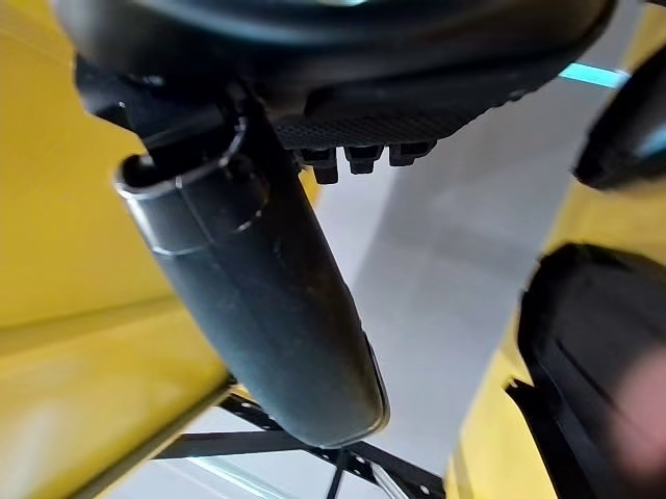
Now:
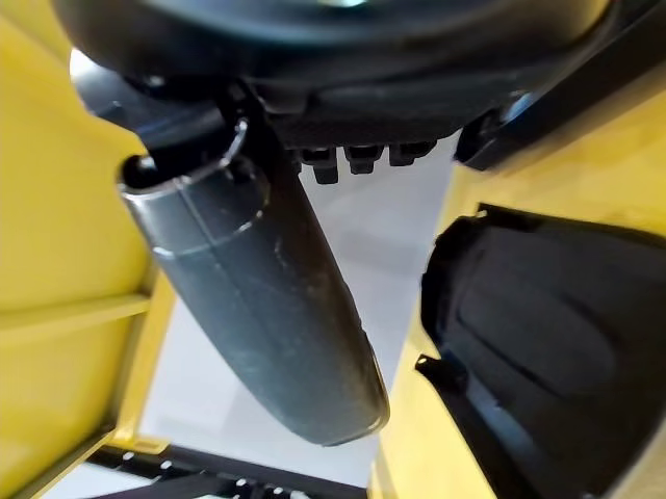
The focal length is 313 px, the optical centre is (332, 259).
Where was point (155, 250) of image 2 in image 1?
on the gripper
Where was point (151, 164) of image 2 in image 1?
on the gripper
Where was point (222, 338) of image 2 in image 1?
on the gripper
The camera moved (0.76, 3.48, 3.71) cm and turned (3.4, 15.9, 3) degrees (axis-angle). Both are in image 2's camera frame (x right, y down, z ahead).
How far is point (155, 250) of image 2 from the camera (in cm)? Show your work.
Same point in image 1: it moves with the camera, so can't triangulate
Depth ~ 5.1 cm
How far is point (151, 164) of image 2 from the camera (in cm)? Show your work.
Same point in image 1: it moves with the camera, so can't triangulate
Depth ~ 5.1 cm
